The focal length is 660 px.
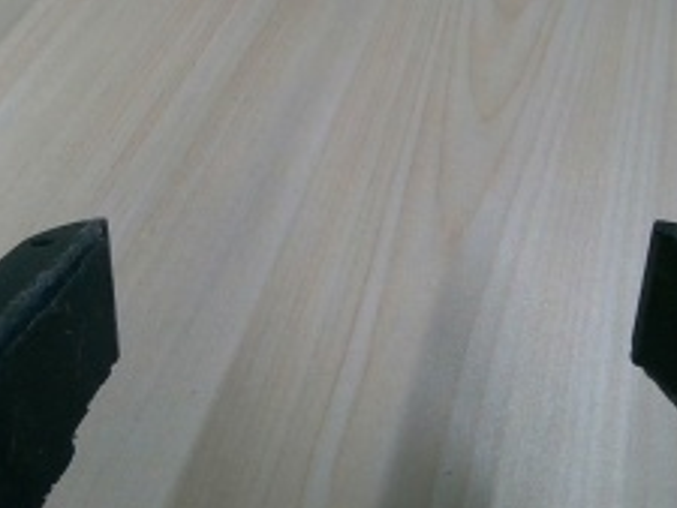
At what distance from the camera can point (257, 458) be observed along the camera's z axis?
130 millimetres

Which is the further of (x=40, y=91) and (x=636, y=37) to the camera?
(x=636, y=37)

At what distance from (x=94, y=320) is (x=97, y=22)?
0.12 metres

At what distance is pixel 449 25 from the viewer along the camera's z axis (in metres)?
0.19

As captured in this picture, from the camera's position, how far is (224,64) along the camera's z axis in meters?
0.18

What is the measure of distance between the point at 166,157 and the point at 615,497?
12.4 cm

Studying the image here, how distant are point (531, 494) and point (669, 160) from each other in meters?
0.10

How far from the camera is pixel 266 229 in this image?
0.506ft

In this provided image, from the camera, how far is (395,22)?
0.626ft

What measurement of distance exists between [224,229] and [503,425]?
2.96 inches

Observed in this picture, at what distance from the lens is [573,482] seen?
13.5cm

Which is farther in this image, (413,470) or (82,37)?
(82,37)

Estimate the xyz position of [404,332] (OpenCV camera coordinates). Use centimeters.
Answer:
(1.4, 1.7, 14.6)

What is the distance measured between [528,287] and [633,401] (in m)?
0.03

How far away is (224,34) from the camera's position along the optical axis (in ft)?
0.59

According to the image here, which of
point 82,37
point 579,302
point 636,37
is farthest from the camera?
point 636,37

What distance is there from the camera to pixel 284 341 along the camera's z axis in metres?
0.14

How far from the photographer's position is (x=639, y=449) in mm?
140

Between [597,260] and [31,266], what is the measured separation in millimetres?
129

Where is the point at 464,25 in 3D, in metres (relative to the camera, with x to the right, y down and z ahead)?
(0.038, -0.069, 0.194)

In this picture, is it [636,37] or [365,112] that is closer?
[365,112]

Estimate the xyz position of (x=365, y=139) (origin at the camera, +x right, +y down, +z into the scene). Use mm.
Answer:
(7, -30, 170)

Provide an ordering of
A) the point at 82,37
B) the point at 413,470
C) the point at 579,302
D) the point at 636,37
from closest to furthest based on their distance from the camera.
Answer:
1. the point at 413,470
2. the point at 579,302
3. the point at 82,37
4. the point at 636,37
